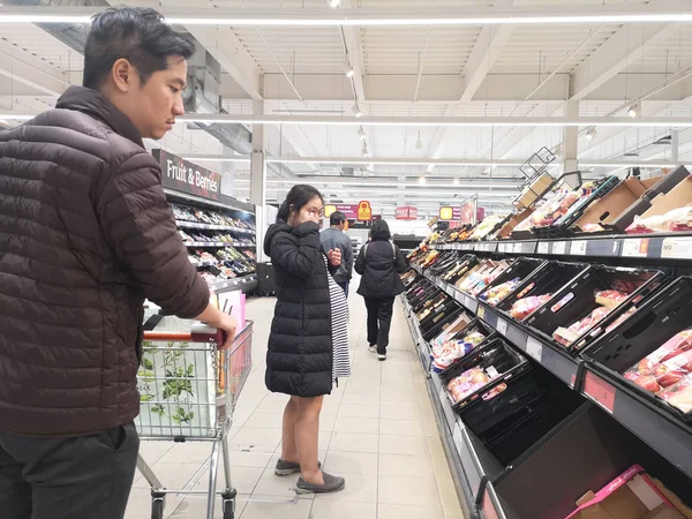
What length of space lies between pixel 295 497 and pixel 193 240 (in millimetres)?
6462

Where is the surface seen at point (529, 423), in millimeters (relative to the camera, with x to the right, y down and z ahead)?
(891, 796, 2303)

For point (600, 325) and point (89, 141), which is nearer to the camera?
point (89, 141)

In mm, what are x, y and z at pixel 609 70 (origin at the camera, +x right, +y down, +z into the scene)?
(4798, -3433, 8656)

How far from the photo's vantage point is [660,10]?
4.62 m

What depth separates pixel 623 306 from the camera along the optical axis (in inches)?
61.2

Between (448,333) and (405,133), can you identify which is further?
(405,133)

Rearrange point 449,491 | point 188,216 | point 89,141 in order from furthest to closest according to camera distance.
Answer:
point 188,216 → point 449,491 → point 89,141

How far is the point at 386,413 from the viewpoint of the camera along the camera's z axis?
3.69 metres

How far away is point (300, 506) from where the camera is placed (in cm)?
231

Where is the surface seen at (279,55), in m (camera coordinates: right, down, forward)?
(-1.37, -4.22, 9.85)

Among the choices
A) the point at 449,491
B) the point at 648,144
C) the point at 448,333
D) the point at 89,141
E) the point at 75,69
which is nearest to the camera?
the point at 89,141

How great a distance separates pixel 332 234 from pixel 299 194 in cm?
367

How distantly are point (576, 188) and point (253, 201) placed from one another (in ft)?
32.8

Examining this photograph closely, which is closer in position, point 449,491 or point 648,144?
point 449,491

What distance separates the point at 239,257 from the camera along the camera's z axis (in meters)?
10.7

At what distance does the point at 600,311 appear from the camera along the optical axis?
71.9 inches

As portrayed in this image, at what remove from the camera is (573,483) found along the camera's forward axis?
165 cm

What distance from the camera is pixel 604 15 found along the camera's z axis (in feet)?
15.9

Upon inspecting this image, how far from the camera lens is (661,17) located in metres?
4.75

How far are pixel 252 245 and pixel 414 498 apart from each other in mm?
9956

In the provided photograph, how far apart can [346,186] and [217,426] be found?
20485mm

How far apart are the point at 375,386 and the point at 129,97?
3.78m
